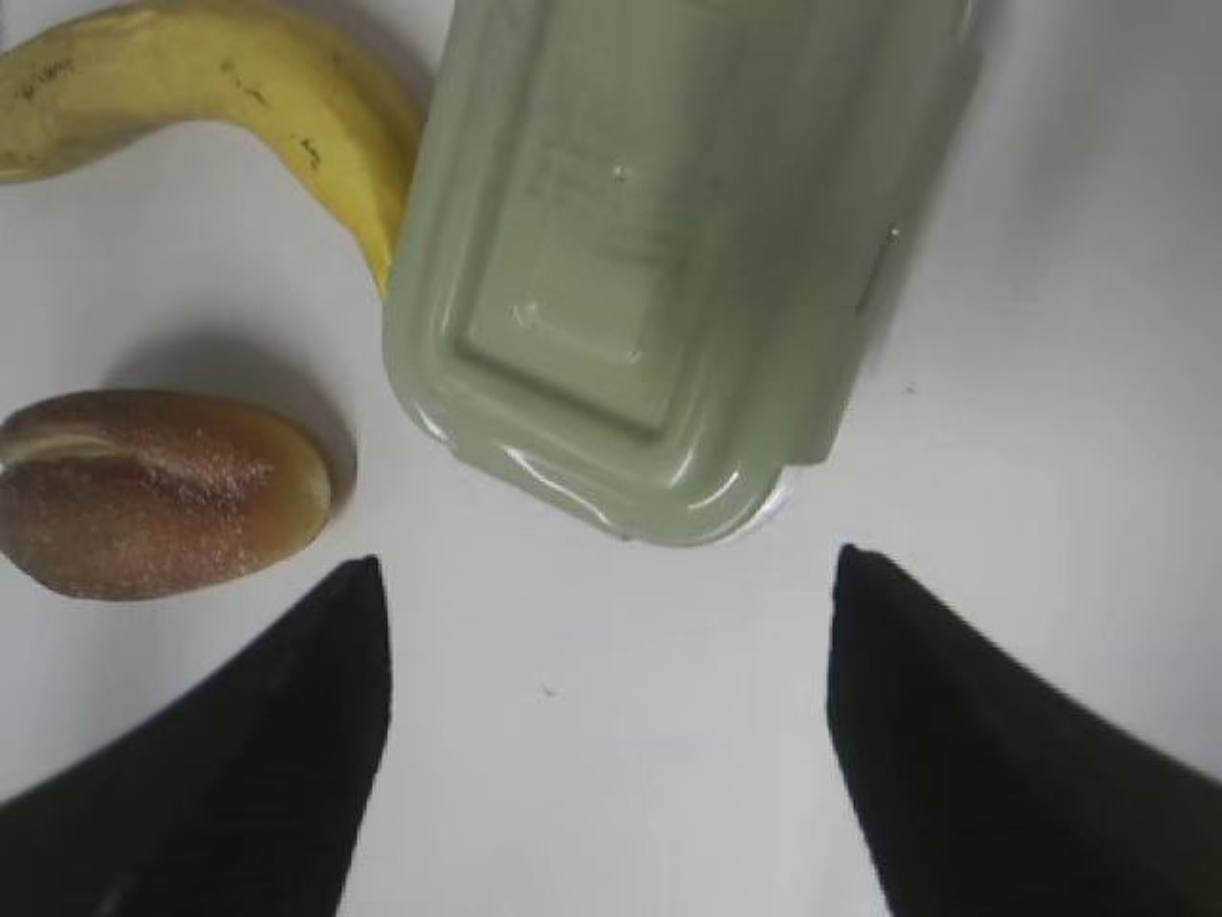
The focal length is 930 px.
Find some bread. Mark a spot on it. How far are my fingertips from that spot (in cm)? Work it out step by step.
Where the fingertips would meet: at (606, 620), depth ≈ 12.1 cm
Bread: at (138, 495), depth ≈ 26.2 cm
Forward = object depth - fingertip depth = 26.2 - 12.1 = 14.1 cm
Right of the fingertips ≈ -13.1 cm
Down from the fingertips ≈ -0.5 cm
Distance = √(forward² + right² + down²) = √(14.1² + (-13.1)² + (-0.5)²) = 19.3 cm
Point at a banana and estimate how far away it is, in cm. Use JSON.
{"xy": [117, 75], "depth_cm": 26.2}
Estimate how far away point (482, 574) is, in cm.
29.0
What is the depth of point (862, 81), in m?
0.18
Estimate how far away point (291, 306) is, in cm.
30.3
